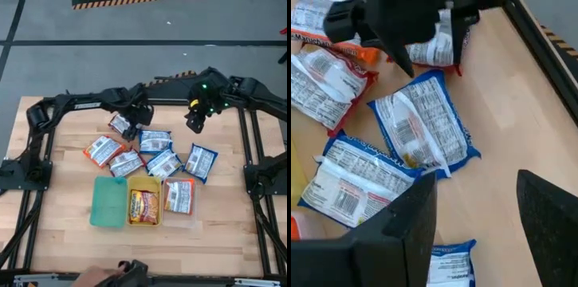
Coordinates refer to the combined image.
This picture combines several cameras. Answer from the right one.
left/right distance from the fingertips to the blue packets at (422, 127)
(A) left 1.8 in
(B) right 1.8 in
A
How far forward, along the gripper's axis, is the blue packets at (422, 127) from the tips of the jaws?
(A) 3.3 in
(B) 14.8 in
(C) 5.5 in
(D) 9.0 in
D
